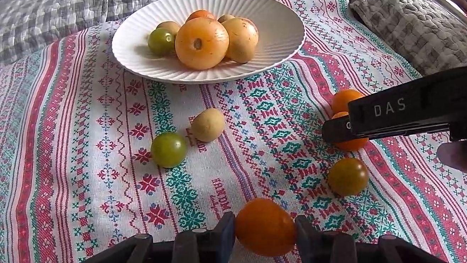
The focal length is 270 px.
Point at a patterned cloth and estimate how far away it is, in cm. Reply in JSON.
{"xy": [76, 181], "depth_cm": 17.0}
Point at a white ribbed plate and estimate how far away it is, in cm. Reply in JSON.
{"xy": [281, 28], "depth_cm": 27.6}
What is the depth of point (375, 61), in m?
0.296
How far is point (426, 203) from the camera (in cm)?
19.2
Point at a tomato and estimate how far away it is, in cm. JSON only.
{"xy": [348, 176], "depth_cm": 18.3}
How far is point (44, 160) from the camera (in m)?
0.177
